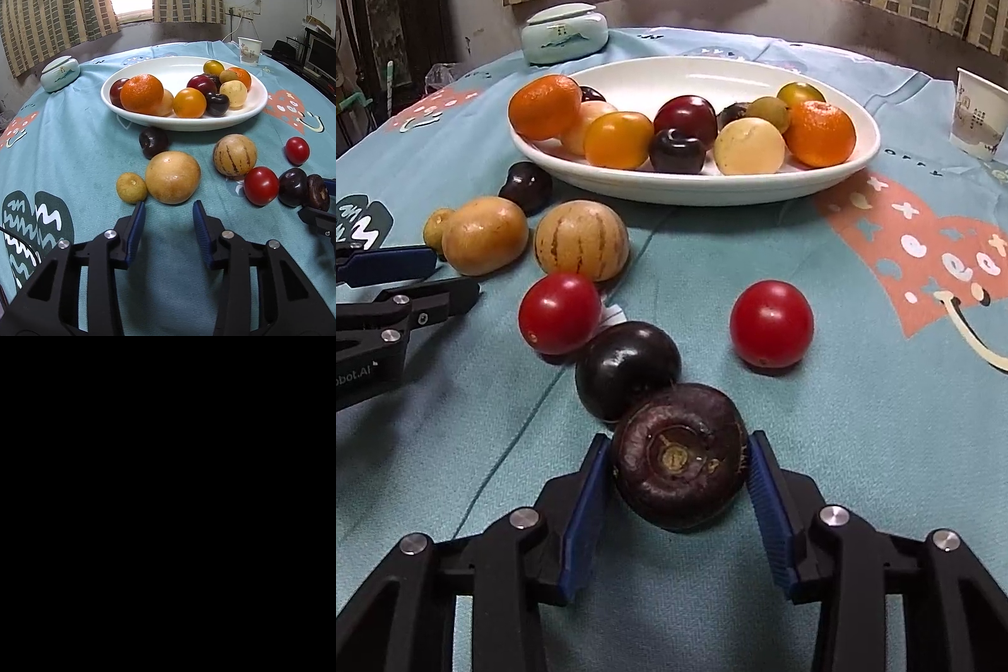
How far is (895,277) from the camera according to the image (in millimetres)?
169

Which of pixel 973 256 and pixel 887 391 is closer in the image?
pixel 887 391

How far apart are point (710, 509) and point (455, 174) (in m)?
0.29

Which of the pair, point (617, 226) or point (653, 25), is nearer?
point (617, 226)

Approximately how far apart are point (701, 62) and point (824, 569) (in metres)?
0.39

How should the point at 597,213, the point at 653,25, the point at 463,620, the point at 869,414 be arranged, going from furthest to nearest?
the point at 653,25, the point at 597,213, the point at 869,414, the point at 463,620

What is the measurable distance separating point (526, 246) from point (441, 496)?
13.2cm

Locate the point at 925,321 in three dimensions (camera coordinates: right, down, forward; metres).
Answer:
(0.117, -0.007, 0.152)

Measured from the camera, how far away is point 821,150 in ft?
0.66

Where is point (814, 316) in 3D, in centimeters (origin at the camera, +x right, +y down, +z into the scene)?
(6.0, -0.8, 15.6)

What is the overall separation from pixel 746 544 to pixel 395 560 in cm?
9.6

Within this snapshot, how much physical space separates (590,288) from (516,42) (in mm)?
1538

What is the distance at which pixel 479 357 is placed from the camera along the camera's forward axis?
0.15 m

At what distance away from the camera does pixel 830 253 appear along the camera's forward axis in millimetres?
180

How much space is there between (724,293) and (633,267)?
44 millimetres

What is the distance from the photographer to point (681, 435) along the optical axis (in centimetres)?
10.7

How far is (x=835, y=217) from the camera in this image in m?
0.20

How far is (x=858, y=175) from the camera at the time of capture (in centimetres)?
22.7

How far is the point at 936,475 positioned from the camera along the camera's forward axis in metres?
0.11

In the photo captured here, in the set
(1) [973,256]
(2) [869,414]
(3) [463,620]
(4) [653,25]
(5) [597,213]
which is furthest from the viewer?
(4) [653,25]

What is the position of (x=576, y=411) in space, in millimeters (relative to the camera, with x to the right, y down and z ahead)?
(-35, 27, 136)

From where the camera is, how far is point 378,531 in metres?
0.10
